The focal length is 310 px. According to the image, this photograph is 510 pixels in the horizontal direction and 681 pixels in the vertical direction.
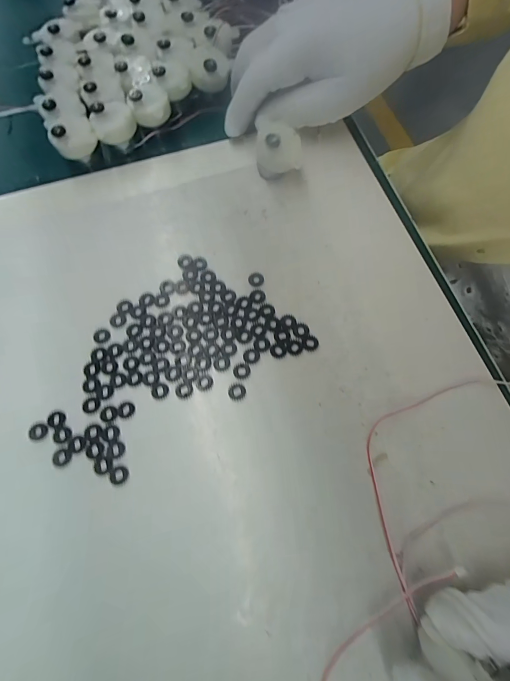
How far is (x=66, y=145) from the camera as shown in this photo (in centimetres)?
23.6

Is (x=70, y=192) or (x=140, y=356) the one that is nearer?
(x=140, y=356)

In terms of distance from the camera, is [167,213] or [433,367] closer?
[433,367]

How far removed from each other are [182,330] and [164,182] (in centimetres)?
13.0

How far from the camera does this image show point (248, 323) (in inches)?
8.17

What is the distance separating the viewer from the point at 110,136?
0.241 meters

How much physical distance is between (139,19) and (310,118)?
187 mm

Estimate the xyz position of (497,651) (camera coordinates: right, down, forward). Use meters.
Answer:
(0.097, 0.123, 0.125)

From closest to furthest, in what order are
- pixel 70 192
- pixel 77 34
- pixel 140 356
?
pixel 140 356 < pixel 70 192 < pixel 77 34

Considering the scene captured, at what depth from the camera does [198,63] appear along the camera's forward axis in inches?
10.05

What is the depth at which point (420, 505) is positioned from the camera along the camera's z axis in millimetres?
168

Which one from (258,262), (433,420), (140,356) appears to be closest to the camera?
(433,420)

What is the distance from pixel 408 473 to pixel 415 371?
0.058 metres

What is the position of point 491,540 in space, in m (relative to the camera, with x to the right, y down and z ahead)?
(0.122, 0.103, 0.162)

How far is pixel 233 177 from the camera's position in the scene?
0.820ft

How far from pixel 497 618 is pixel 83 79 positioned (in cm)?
43.0

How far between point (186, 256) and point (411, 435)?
185 mm

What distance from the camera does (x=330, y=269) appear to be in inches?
8.56

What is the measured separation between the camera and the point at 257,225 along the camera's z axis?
0.235 meters

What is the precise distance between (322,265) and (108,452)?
7.08 inches

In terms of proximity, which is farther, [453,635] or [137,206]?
[137,206]

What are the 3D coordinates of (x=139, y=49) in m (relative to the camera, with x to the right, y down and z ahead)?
(-0.098, -0.245, 0.266)

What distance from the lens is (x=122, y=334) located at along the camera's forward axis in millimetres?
207
